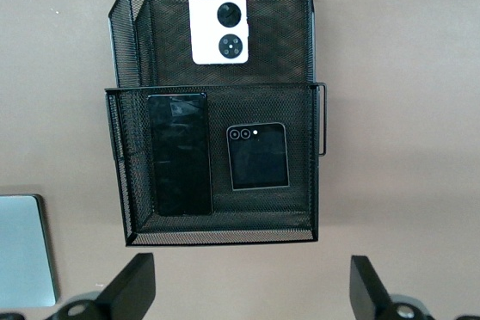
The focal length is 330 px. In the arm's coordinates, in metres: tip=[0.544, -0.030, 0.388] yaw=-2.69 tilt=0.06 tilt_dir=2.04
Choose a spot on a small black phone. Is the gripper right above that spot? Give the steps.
Small black phone: at (257, 156)
Spot straight below the gripper: (266, 156)
Offset right in the picture ≈ -0.011 m
Offset up in the picture ≈ 0.000 m
Picture right, in the arm's axes = (cos(yaw), sin(yaw)) = (cos(-2.69), sin(-2.69)) = (-0.900, -0.436)
Picture up, in the arm's axes = (-sin(yaw), cos(yaw)) = (0.436, -0.900)
Move = offset right * picture right + offset up * picture up = -0.011 * (-0.900, -0.436) + 0.000 * (0.436, -0.900) = (0.010, 0.005) m
Goal = tip + move = (0.544, -0.030) + (0.010, 0.005) = (0.554, -0.025) m
Distance to move = sqrt(0.010^2 + 0.005^2) = 0.011 m
Lined up (within 0.02 m)? 0.011 < 0.02, so yes
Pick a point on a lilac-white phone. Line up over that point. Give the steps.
Lilac-white phone: at (219, 30)
Spot straight below the gripper: (266, 156)
Offset right in the picture ≈ -0.060 m
Offset up in the picture ≈ 0.157 m
Picture right, in the arm's axes = (cos(yaw), sin(yaw)) = (cos(-2.69), sin(-2.69)) = (-0.900, -0.436)
Picture up, in the arm's axes = (-sin(yaw), cos(yaw)) = (0.436, -0.900)
Move = offset right * picture right + offset up * picture up = -0.060 * (-0.900, -0.436) + 0.157 * (0.436, -0.900) = (0.122, -0.115) m
Goal = tip + move = (0.544, -0.030) + (0.122, -0.115) = (0.666, -0.145) m
Distance to move = sqrt(0.122^2 + (-0.115)^2) = 0.168 m
Lined up before moving (within 0.02 m)? 0.168 >= 0.02, so no
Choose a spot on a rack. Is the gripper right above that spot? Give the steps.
Rack: at (216, 236)
Spot straight below the gripper: (266, 156)
Offset right in the picture ≈ -0.068 m
Offset up in the picture ≈ -0.107 m
Picture right, in the arm's axes = (cos(yaw), sin(yaw)) = (cos(-2.69), sin(-2.69)) = (-0.900, -0.436)
Picture up, in the arm's axes = (-sin(yaw), cos(yaw)) = (0.436, -0.900)
Move = offset right * picture right + offset up * picture up = -0.068 * (-0.900, -0.436) + (-0.107) * (0.436, -0.900) = (0.015, 0.126) m
Goal = tip + move = (0.544, -0.030) + (0.015, 0.126) = (0.559, 0.096) m
Distance to move = sqrt(0.015^2 + 0.126^2) = 0.127 m
Lined up (within 0.02 m)? 0.127 >= 0.02, so no
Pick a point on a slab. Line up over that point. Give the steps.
Slab: at (180, 154)
Spot straight below the gripper: (266, 156)
Offset right in the picture ≈ -0.108 m
Offset up in the picture ≈ 0.001 m
Picture right, in the arm's axes = (cos(yaw), sin(yaw)) = (cos(-2.69), sin(-2.69)) = (-0.900, -0.436)
Picture up, in the arm's axes = (-sin(yaw), cos(yaw)) = (0.436, -0.900)
Move = offset right * picture right + offset up * picture up = -0.108 * (-0.900, -0.436) + 0.001 * (0.436, -0.900) = (0.098, 0.046) m
Goal = tip + move = (0.544, -0.030) + (0.098, 0.046) = (0.642, 0.016) m
Distance to move = sqrt(0.098^2 + 0.046^2) = 0.108 m
Lined up before moving (within 0.02 m)? 0.108 >= 0.02, so no
